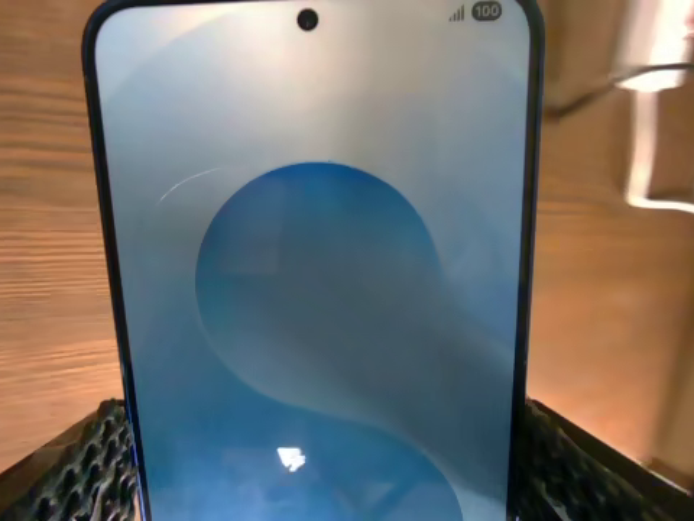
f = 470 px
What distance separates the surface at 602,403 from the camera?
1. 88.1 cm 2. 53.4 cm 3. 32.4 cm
2
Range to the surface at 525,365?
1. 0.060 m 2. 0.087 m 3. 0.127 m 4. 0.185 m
2
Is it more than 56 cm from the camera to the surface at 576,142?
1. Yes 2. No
2
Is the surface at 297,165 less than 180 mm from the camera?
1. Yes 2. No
1
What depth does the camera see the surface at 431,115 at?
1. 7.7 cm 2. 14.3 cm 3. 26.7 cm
1
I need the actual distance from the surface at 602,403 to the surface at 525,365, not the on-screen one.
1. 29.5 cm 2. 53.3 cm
2
